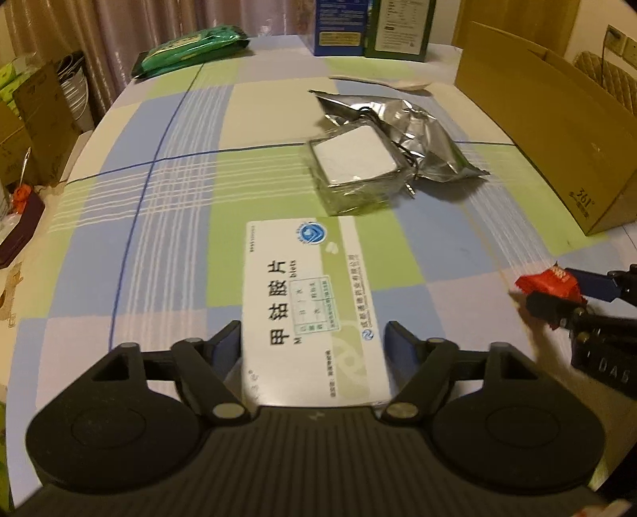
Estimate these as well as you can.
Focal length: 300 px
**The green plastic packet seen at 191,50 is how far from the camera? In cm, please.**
40.2

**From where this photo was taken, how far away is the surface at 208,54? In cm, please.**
42.5

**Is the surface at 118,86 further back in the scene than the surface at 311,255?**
Yes

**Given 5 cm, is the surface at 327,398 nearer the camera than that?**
No

